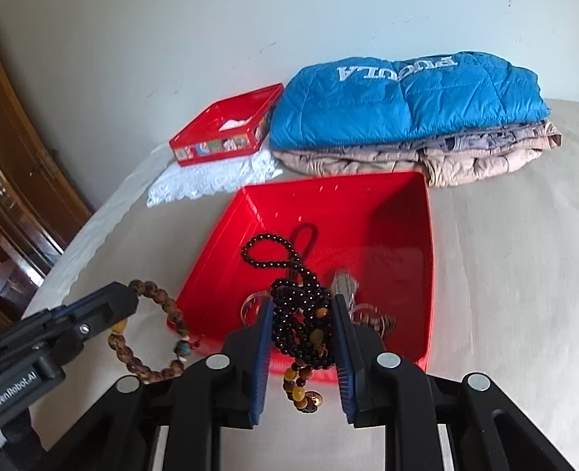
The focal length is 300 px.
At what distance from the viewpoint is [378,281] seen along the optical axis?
322mm

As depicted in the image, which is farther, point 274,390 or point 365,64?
point 365,64

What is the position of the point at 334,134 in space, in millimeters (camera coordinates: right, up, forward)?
(70, 158, 452)

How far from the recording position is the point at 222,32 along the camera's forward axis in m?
0.638

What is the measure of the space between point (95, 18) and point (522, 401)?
1.317 meters

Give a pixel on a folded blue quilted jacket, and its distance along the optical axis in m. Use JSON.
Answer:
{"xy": [405, 99], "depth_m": 0.403}

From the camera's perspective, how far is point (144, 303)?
1.366 ft

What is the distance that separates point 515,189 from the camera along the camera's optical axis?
33.1 cm

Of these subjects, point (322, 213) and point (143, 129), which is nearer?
point (322, 213)

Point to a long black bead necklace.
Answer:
(297, 310)

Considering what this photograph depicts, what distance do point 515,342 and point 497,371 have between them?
0.035m

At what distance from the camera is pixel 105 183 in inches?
50.12

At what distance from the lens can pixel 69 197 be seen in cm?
129.3

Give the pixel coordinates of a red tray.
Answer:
[419,236]

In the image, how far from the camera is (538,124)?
333 millimetres

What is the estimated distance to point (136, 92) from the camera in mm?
848

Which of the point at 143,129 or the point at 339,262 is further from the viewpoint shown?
the point at 143,129

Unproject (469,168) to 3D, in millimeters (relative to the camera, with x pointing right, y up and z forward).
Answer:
(255, 94, 365)

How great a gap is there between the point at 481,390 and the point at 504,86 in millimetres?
471

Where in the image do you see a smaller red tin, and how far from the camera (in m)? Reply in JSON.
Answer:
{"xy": [223, 134], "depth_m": 0.582}

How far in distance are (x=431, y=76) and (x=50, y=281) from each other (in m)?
0.939
